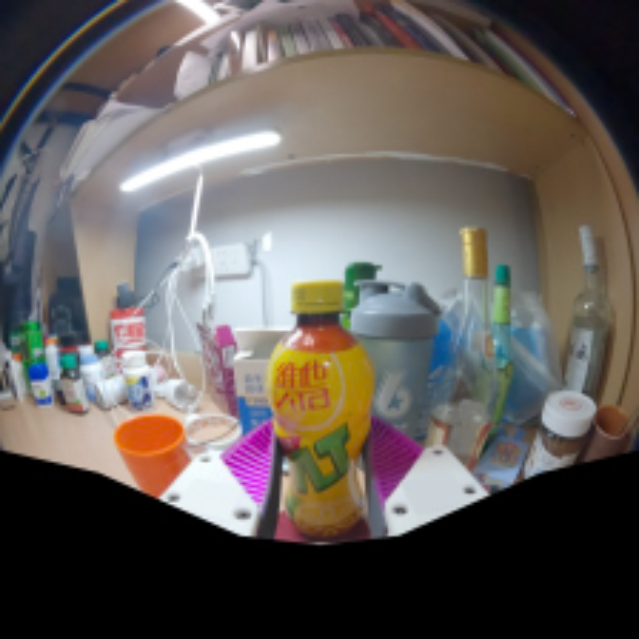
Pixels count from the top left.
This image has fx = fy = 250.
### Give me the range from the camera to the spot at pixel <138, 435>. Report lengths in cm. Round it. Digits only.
18

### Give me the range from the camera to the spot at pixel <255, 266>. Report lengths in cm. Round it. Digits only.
58

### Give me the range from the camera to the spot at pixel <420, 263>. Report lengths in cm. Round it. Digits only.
52

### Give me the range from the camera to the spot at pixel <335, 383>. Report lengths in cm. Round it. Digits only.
9

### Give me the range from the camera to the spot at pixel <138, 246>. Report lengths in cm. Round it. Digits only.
64

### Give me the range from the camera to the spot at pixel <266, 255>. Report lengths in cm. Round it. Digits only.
57

